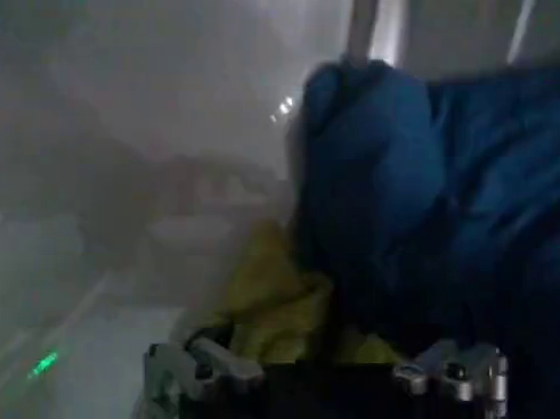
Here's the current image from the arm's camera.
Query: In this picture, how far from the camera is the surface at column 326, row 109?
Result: 207 mm
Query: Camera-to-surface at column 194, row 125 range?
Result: 170 mm
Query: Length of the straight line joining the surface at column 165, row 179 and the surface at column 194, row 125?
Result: 27 mm
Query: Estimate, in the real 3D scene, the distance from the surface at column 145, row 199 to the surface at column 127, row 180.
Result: 11 mm
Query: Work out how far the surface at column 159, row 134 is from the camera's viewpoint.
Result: 162 mm
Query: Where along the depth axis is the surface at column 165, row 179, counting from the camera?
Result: 169 mm
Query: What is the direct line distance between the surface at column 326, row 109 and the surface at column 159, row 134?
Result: 92 mm
